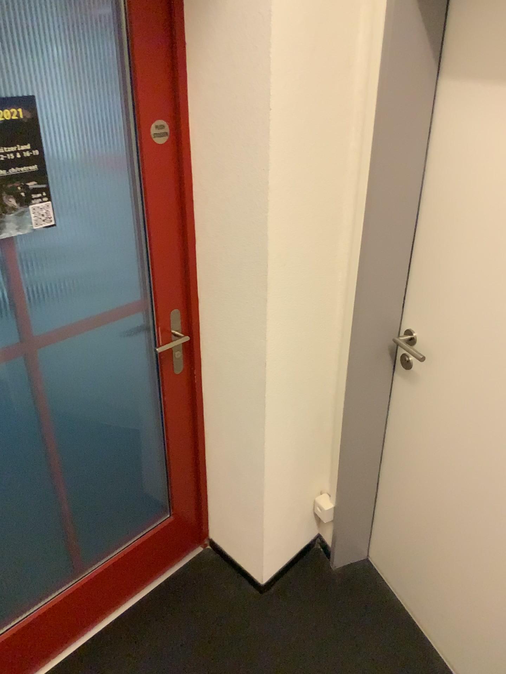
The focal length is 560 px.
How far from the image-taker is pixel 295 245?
5.00 ft

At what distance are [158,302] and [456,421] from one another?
0.94 m

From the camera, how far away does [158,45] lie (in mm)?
1390

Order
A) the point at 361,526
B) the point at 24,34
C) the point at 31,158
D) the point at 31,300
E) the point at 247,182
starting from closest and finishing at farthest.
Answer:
the point at 31,158 < the point at 247,182 < the point at 24,34 < the point at 31,300 < the point at 361,526

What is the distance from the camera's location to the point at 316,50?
132 centimetres

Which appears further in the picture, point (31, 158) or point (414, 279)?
point (414, 279)

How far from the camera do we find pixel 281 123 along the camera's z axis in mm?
1338

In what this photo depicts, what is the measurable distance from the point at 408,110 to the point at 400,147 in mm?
90

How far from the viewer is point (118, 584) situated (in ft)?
6.45

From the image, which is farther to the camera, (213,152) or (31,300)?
(31,300)

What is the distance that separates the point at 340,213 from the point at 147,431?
0.94 meters

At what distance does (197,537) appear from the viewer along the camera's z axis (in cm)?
219

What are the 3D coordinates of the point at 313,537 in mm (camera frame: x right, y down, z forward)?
(240, 807, 2170)

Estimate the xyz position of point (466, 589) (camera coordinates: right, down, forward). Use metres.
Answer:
(0.63, 0.77, 1.65)

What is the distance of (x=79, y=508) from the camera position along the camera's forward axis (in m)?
1.75

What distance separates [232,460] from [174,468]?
0.24m

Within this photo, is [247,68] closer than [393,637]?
Yes

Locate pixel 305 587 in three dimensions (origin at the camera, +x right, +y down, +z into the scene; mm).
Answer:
(200, 956, 2072)

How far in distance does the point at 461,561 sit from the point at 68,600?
4.08 ft

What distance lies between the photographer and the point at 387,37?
4.28 ft

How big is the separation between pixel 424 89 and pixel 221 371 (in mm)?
982

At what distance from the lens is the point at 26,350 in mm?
1453

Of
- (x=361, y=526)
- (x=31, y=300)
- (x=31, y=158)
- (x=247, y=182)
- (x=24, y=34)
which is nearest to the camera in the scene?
(x=31, y=158)
